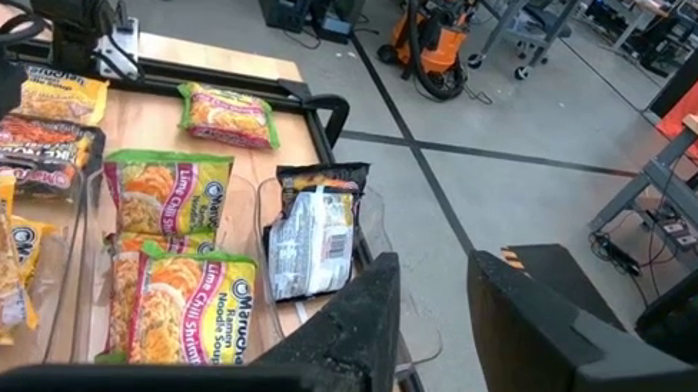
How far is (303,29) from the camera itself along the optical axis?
121.21 inches

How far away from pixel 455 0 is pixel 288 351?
326.2 cm

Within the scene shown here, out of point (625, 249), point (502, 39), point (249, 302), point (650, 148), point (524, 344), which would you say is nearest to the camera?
point (524, 344)

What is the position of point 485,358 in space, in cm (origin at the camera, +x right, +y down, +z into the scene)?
(2.7, 3.2, 9.0)

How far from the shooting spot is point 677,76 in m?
4.318

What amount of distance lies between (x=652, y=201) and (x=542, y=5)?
223.3cm

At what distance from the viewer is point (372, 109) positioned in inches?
105.95

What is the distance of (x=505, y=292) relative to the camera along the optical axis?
0.080m

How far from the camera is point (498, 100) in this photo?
3.470 meters

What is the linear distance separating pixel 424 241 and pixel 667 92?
3.912 metres

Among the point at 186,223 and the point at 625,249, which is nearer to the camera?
the point at 186,223

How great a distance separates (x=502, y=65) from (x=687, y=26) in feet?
10.051

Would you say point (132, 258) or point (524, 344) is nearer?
point (524, 344)

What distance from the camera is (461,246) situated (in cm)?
212.6

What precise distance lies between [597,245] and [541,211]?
372mm

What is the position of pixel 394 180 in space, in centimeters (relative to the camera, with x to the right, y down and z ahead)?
(22.8, -7.5, 229.2)

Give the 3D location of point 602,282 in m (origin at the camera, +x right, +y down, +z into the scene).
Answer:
(1.326, 0.452, 2.312)

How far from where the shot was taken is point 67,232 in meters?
0.540

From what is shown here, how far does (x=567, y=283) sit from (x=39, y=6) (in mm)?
2254

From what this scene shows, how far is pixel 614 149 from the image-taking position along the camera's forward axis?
3.645 metres

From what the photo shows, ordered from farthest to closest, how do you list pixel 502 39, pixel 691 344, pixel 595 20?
pixel 595 20 > pixel 502 39 > pixel 691 344

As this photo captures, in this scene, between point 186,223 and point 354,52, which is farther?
point 354,52

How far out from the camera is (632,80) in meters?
5.274
